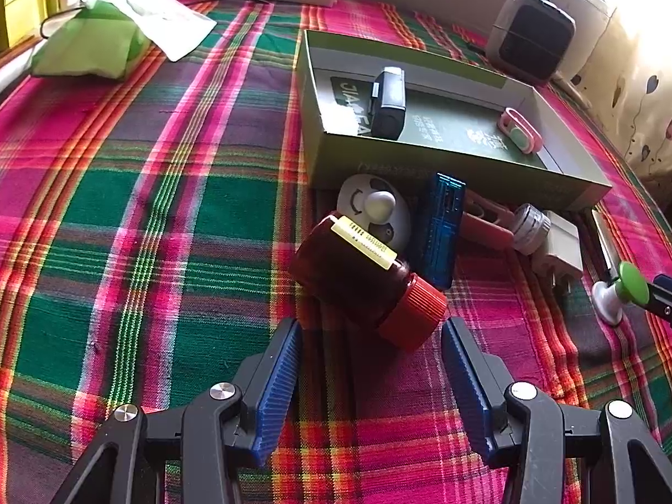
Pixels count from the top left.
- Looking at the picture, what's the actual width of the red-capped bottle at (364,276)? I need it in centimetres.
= 3.0
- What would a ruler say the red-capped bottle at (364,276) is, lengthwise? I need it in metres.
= 0.056
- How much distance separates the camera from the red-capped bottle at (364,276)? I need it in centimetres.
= 11.8
